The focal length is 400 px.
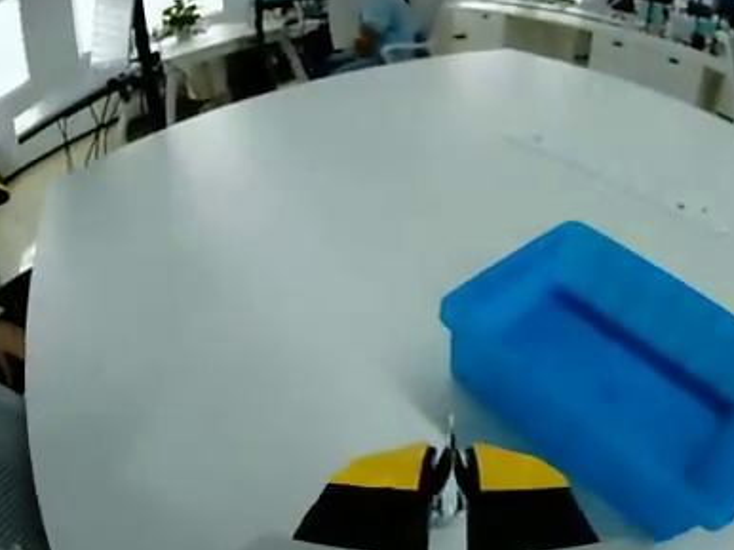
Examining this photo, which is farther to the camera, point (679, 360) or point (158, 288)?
point (158, 288)

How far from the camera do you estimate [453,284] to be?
0.899ft

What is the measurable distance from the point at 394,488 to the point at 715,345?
0.210 metres

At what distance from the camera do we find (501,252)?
295 mm

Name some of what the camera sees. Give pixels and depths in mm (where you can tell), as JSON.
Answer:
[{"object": "tweezers", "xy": [451, 442]}, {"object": "container", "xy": [613, 373], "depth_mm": 200}]

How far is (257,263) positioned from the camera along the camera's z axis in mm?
311

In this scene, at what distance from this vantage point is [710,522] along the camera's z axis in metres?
0.088

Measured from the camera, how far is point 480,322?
21.6 centimetres

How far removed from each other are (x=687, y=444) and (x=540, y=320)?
4.85 inches

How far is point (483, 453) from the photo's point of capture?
0.092 metres

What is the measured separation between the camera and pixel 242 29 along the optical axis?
196.8 cm

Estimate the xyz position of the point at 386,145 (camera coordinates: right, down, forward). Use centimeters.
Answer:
(2.1, -15.2, 45.8)

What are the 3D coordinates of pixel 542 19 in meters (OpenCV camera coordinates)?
(1.181, -1.832, 2.251)

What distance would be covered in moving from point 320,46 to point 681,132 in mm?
2101

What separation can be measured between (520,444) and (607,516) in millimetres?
60

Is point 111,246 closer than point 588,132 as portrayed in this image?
Yes

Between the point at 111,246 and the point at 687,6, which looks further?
the point at 687,6

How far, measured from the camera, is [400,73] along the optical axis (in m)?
0.734
